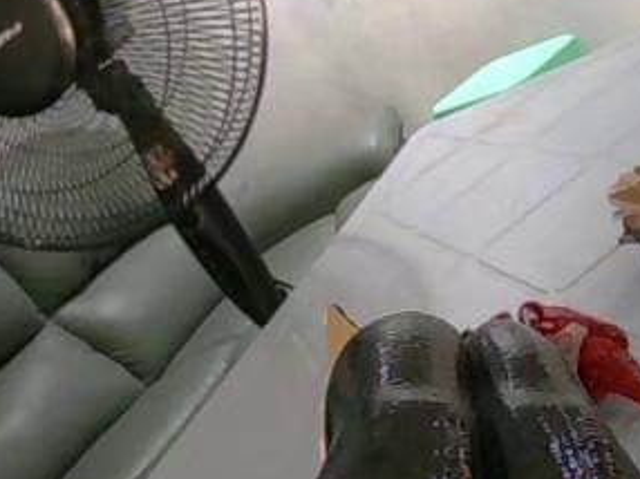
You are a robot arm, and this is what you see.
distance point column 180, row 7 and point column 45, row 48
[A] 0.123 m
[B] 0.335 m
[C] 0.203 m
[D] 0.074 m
[A]
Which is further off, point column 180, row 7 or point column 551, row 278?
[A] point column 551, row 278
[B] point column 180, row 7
[B]
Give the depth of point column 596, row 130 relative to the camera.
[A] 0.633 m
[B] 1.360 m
[A]
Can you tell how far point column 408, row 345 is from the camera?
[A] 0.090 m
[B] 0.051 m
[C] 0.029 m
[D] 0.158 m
[A]
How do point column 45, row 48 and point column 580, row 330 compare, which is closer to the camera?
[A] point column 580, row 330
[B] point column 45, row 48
[A]
